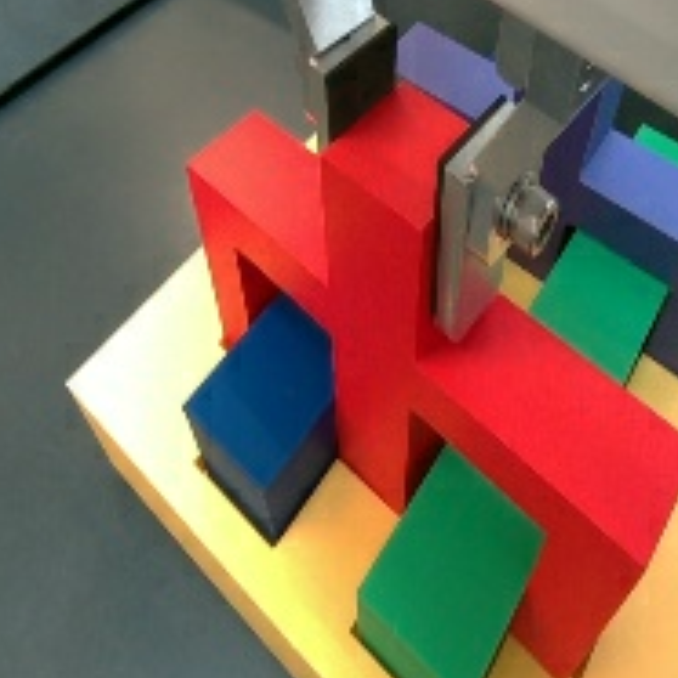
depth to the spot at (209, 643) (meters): 0.23
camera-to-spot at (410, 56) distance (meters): 0.25
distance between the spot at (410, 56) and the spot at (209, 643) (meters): 0.20
